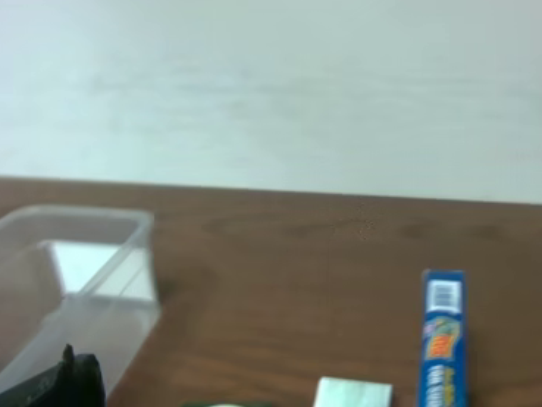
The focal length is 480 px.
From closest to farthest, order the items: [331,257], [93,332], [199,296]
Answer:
1. [93,332]
2. [199,296]
3. [331,257]

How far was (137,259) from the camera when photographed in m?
0.407

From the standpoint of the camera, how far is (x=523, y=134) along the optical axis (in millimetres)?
549

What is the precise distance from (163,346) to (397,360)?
0.200 m

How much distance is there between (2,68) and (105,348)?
50.4 cm

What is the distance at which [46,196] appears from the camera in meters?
0.724

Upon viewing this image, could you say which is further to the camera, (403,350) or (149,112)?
(149,112)

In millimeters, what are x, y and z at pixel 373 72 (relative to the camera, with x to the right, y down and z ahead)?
(124, -157, 567)

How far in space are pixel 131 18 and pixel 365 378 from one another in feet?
1.663

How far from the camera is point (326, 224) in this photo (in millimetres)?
585

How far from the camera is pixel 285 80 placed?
23.68 inches

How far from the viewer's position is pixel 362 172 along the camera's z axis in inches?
24.82

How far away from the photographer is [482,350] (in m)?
0.372

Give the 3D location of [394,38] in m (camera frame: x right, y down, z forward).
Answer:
(0.143, -0.190, 0.543)

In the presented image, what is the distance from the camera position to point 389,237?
1.785 ft

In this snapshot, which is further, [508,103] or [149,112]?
[149,112]

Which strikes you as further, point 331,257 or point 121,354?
point 331,257

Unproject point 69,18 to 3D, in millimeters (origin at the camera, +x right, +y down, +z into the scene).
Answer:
(-248, -231, 644)

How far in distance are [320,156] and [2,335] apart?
1.307 feet

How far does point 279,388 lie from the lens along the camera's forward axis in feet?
1.196

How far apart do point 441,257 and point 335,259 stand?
0.115 metres

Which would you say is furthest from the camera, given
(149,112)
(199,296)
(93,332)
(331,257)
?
(149,112)

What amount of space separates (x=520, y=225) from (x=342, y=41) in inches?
12.04
